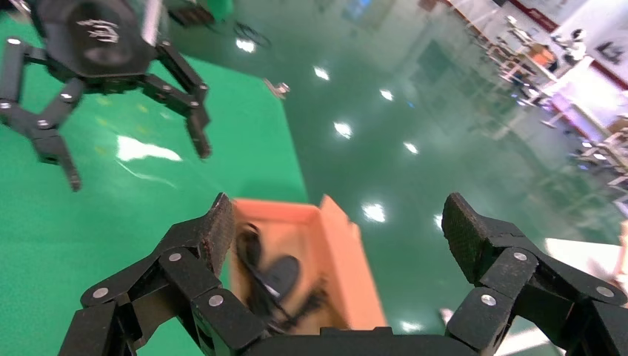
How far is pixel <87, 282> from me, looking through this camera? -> Approximately 45.8 centimetres
